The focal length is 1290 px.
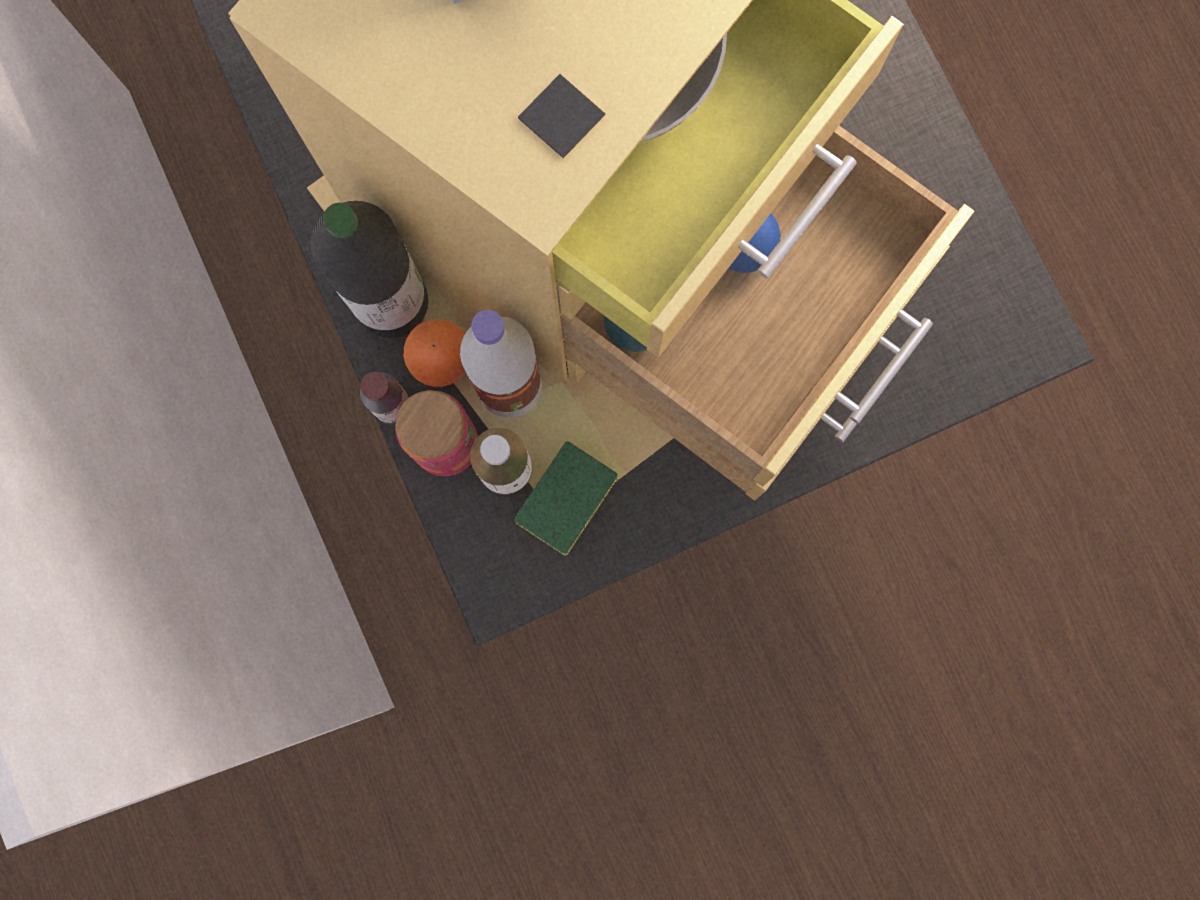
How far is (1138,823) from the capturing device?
234.6 centimetres

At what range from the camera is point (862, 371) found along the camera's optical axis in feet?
4.978

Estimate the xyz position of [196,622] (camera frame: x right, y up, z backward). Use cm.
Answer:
(-44.5, -19.0, -142.4)

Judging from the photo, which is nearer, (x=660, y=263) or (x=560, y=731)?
(x=660, y=263)

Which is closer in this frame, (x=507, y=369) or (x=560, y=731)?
(x=507, y=369)

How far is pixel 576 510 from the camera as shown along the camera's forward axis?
1461mm

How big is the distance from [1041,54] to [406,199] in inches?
71.34

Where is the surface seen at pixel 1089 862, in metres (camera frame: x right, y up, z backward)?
(0.887, -0.747, -2.336)

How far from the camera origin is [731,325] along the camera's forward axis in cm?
130.4

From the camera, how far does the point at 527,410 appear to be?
149.7 cm

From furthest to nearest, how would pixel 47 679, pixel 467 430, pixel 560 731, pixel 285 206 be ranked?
pixel 560 731
pixel 285 206
pixel 467 430
pixel 47 679

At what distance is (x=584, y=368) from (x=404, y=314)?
21.9cm

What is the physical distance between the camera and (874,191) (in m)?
1.309

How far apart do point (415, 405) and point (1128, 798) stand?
1670 millimetres

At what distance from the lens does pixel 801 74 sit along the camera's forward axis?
1.125m

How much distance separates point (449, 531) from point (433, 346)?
21.6 cm

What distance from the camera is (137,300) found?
1.827m
